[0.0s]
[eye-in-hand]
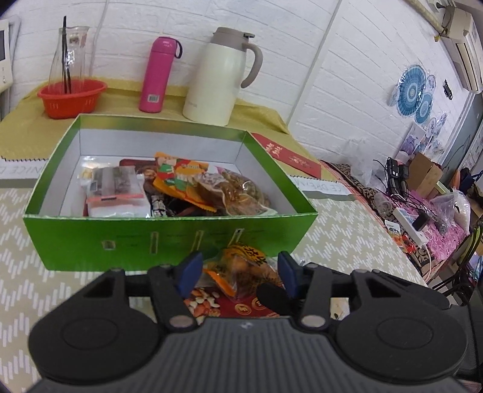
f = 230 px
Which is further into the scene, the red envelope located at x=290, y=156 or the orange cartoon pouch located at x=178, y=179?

red envelope

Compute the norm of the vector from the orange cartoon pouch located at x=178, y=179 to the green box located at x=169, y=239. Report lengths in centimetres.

9.2

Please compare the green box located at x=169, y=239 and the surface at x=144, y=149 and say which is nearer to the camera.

green box located at x=169, y=239

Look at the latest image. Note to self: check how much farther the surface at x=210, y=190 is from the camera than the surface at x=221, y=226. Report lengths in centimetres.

4.4

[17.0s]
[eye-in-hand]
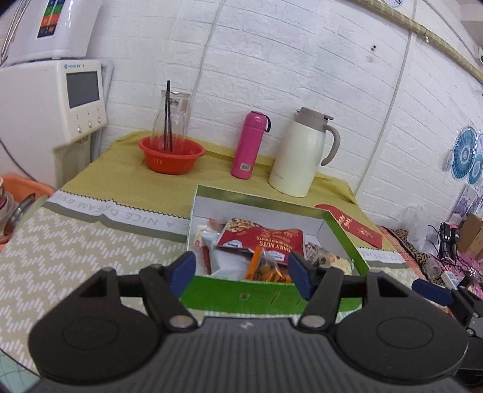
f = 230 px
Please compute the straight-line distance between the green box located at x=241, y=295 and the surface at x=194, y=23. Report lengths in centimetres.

69.3

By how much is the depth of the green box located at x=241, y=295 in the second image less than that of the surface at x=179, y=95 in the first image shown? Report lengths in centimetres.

31.8

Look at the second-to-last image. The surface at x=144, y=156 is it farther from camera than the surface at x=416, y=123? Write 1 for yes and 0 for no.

0

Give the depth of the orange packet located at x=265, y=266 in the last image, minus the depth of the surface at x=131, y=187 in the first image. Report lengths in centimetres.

8.0

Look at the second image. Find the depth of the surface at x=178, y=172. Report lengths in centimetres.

55.5

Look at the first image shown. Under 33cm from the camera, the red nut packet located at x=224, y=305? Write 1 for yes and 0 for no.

1

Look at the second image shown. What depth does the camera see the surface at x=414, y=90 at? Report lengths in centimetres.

62.5

